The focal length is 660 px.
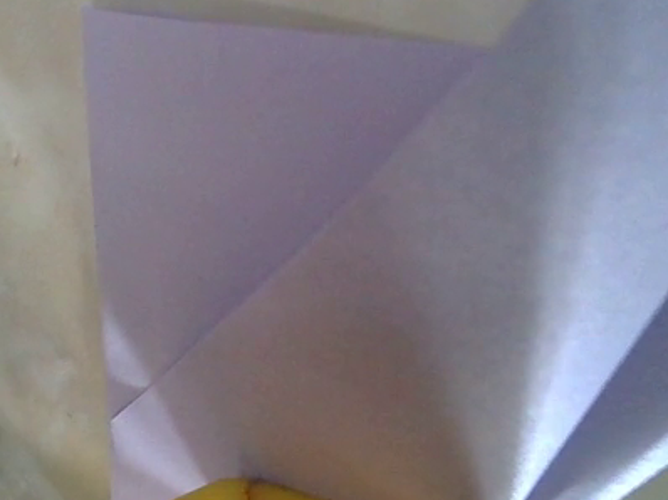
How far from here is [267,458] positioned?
8.5cm

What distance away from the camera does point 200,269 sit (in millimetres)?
82

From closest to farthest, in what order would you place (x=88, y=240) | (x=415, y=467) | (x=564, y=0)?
(x=564, y=0) < (x=415, y=467) < (x=88, y=240)

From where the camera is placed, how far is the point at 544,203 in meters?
0.058

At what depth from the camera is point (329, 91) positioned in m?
0.066

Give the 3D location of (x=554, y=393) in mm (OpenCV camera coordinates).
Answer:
(20, 13, 62)

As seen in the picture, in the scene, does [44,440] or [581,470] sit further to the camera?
[44,440]

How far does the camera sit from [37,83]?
0.293 ft

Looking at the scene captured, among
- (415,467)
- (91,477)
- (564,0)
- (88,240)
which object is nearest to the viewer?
(564,0)

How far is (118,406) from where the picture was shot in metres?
0.102

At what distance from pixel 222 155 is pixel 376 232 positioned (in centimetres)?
2.1

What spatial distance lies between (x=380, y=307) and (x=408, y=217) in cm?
1.1

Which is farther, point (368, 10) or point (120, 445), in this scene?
point (120, 445)

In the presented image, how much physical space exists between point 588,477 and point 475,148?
0.032 metres

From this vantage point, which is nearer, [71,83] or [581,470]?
[581,470]

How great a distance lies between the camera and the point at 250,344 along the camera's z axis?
0.265ft

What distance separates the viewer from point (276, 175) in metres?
0.071

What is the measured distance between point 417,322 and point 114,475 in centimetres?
7.0

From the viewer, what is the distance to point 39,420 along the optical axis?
0.390 ft

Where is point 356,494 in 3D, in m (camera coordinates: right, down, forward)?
(0.003, 0.029, 0.079)

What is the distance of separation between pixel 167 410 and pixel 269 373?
0.076ft

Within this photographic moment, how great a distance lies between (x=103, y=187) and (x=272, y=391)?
3.6cm

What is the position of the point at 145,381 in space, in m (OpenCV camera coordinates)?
(-0.028, 0.020, 0.096)
